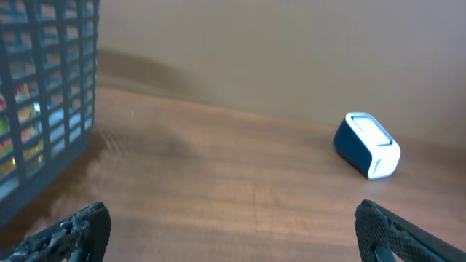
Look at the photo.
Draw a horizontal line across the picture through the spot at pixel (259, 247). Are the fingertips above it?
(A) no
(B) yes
B
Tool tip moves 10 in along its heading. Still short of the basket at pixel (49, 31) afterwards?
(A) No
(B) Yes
A
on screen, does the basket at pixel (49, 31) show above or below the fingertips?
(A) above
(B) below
A
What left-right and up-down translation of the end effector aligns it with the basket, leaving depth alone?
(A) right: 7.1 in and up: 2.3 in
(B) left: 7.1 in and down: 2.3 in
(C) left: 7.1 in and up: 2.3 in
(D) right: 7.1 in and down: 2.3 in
C
